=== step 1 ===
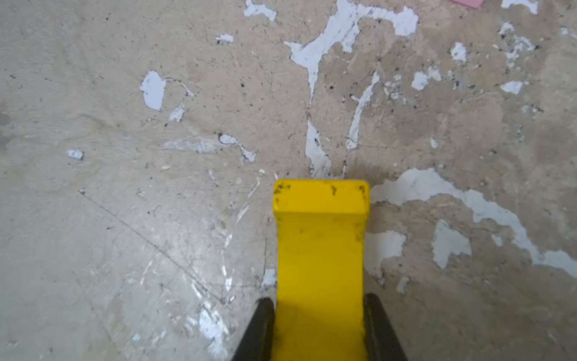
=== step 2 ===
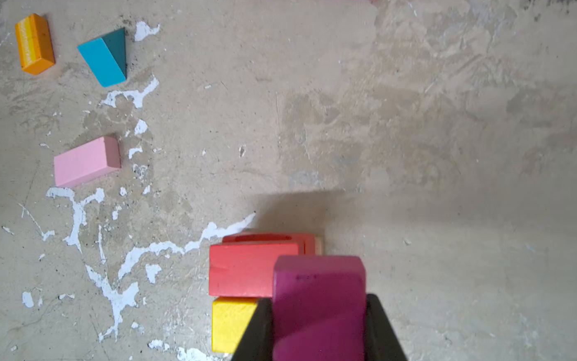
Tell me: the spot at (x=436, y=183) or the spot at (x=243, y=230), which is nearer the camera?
The spot at (x=436, y=183).

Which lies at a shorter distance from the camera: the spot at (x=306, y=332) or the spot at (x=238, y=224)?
The spot at (x=306, y=332).

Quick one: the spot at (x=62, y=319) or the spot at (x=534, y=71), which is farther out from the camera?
The spot at (x=62, y=319).

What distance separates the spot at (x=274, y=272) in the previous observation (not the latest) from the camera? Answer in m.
0.117 m.

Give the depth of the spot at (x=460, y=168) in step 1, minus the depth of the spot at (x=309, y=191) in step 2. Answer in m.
-0.122 m.

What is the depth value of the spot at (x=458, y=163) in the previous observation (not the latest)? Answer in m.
0.111 m.

